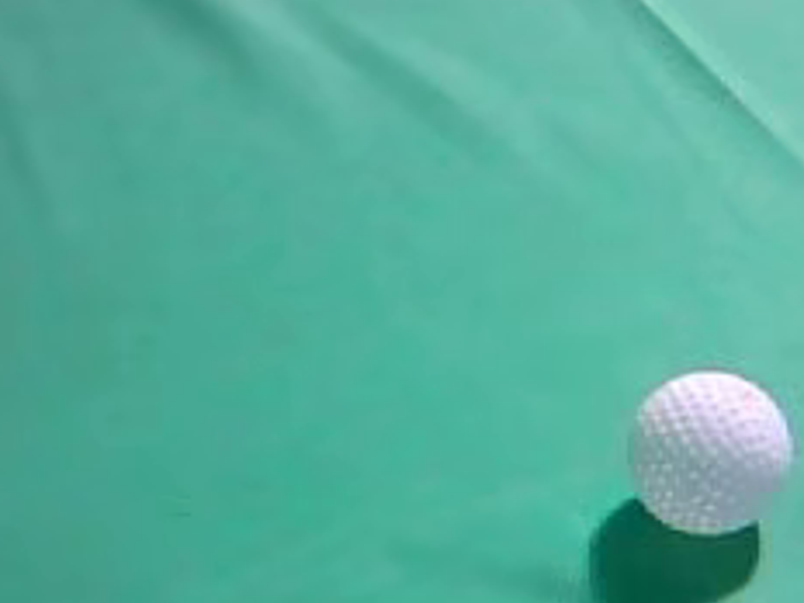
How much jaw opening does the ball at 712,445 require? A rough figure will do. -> 4 cm
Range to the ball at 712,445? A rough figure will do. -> 40 cm
